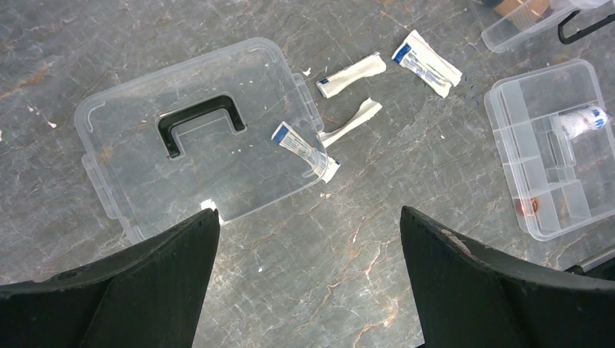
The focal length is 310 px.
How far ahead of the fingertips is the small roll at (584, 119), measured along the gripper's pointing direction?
219mm

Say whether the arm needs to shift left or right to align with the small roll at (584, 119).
Right

